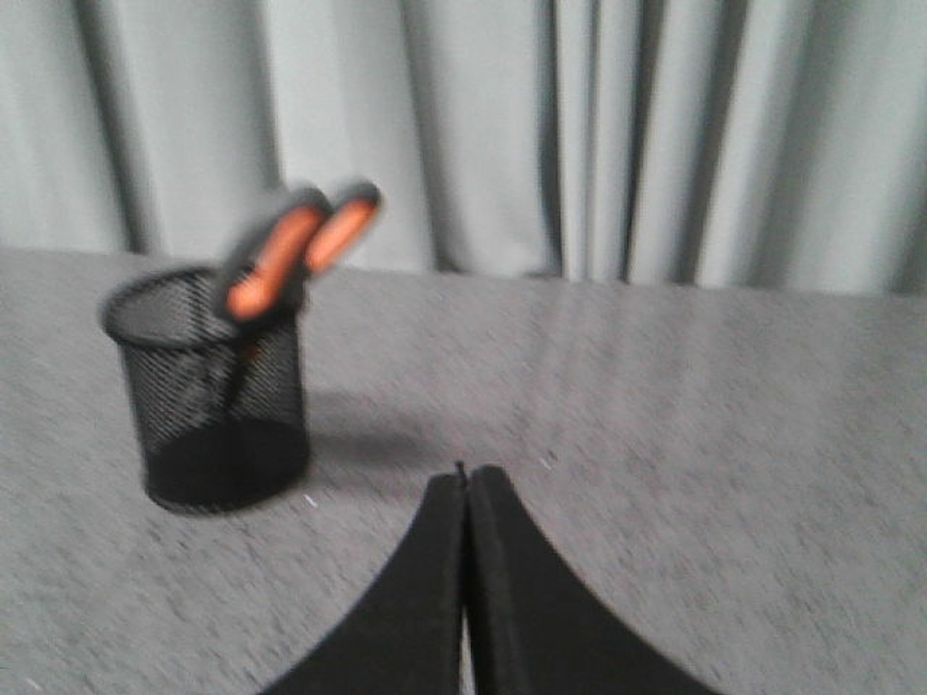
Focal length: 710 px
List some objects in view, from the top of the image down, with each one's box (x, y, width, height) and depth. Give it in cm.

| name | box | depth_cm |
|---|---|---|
| white curtain | [0, 0, 927, 292] | 55.9 |
| orange and black pliers | [213, 181, 168, 143] | 25.7 |
| black mesh pen holder | [103, 268, 206, 245] | 30.9 |

